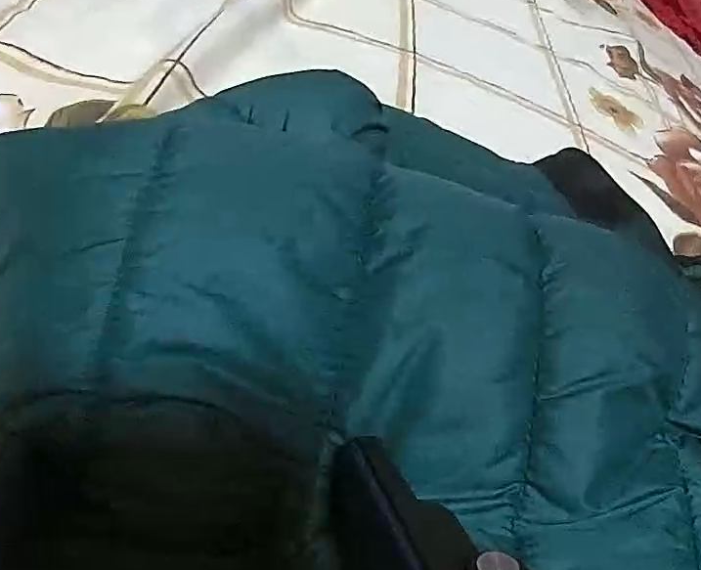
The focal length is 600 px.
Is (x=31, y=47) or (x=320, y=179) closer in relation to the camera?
(x=320, y=179)

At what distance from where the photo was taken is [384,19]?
334mm

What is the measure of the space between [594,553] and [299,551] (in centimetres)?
7.1

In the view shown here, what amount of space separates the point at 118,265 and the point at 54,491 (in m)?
0.05

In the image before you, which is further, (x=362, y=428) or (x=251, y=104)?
(x=251, y=104)

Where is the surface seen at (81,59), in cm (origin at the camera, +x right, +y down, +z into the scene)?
(-10.9, -9.9, 22.5)

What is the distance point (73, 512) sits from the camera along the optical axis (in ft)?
0.32

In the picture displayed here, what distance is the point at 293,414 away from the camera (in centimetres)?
11.2

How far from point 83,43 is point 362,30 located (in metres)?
0.15

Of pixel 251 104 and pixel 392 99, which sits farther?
pixel 392 99

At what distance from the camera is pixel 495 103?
0.31m

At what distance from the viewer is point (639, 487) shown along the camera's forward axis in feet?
0.43

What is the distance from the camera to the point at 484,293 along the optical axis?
0.440 ft

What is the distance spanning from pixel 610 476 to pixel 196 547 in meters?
0.09

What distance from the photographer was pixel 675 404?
5.56 inches

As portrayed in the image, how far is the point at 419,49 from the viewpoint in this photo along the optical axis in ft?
1.06

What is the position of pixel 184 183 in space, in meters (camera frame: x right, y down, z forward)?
(-0.035, -0.022, 0.124)
